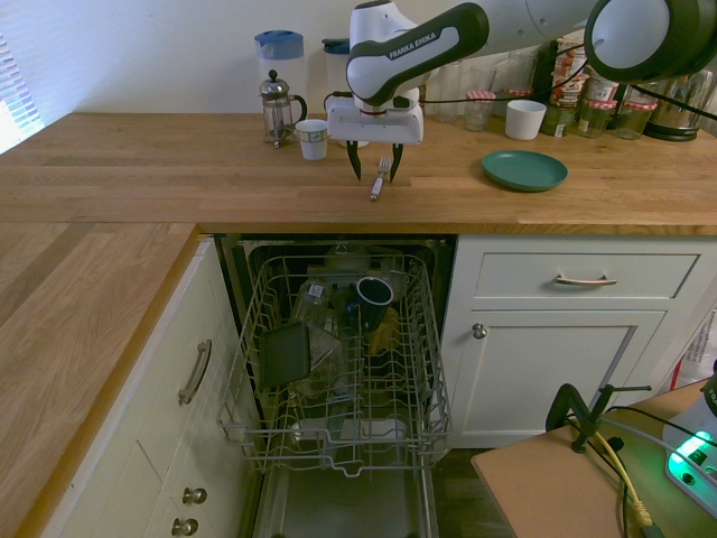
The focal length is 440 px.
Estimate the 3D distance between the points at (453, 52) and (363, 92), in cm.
16.6
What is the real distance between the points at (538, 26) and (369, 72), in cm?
24.8
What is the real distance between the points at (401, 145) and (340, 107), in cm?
14.7
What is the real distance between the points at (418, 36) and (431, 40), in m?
0.022
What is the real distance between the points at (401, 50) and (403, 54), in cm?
0.6
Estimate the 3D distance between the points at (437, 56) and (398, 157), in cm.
33.2
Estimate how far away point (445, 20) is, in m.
0.591
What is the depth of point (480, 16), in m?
0.569
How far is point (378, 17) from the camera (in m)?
0.752
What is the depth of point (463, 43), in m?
0.591
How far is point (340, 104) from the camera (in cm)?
89.3
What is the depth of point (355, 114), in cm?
90.1
